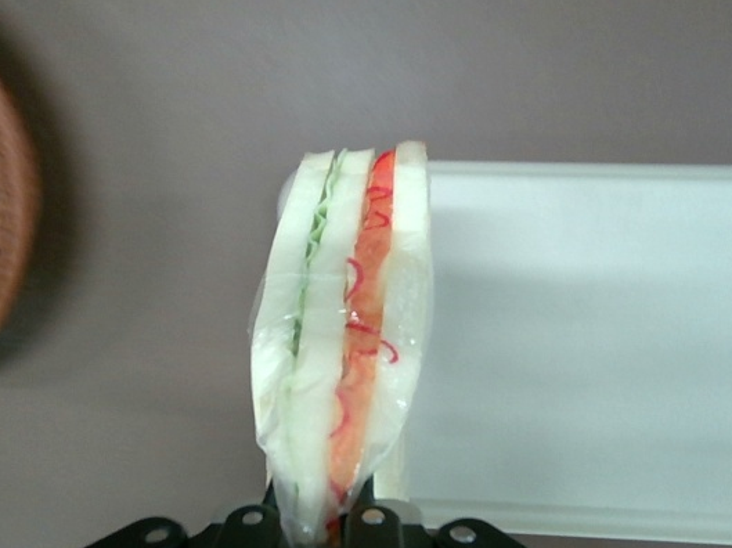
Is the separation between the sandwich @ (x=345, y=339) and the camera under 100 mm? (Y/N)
N

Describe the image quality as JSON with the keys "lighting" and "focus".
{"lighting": "dim and soft", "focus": "slightly soft"}

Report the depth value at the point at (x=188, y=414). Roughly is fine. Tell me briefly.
It's roughly 399 mm from the lens.

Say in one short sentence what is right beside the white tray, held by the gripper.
A wrapped sandwich is held next to the left end of the white tray.

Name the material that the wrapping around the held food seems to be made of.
Clear plastic film

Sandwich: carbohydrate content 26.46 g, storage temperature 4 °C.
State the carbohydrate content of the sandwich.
26.46 g

